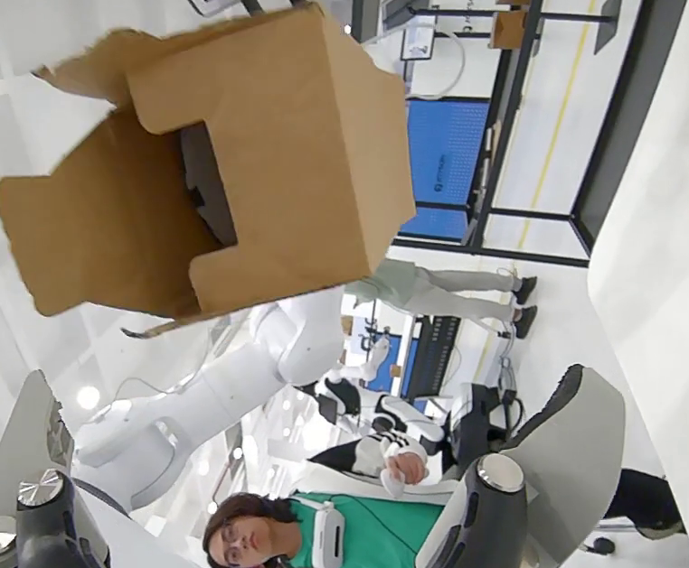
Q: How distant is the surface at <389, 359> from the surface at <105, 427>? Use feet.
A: 10.9
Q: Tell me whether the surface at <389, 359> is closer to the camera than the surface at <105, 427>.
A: Nope
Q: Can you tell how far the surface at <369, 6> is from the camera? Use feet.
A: 3.5
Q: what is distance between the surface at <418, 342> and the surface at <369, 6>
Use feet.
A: 8.7
